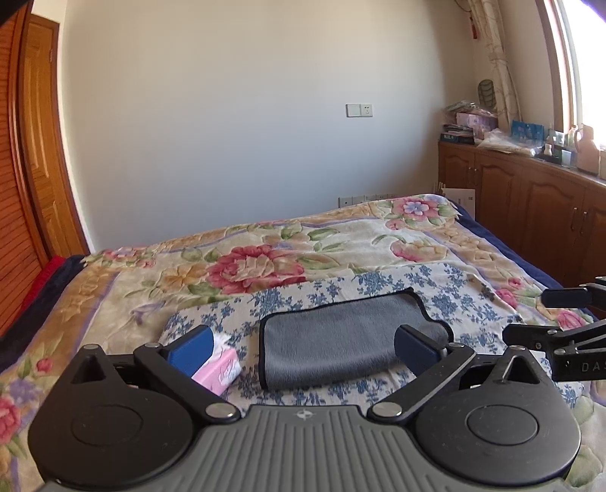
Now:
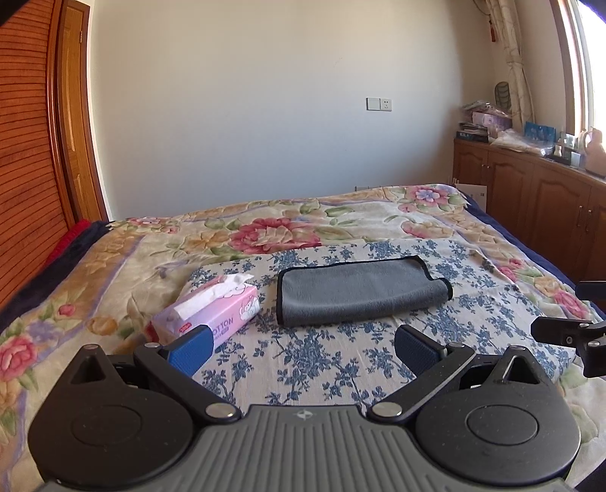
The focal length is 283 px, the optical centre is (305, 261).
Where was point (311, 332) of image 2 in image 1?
[299, 397]
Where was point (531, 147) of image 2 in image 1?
[520, 148]
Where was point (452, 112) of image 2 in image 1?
[434, 114]
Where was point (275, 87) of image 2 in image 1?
[250, 98]
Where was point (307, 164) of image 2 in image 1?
[287, 177]
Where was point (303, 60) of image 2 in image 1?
[278, 68]
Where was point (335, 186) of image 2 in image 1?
[317, 199]
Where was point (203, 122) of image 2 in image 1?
[177, 140]
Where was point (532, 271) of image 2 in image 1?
[533, 290]
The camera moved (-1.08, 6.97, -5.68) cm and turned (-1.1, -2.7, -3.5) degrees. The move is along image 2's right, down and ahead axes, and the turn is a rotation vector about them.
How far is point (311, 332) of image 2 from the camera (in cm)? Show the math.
Match in image 1: (299, 397)
Lens distortion: too large to triangulate
Depth ≈ 40.9 cm
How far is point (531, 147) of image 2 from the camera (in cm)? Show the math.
Match in image 1: (520, 148)
Lens distortion: too large to triangulate
Depth ≈ 102.0 cm
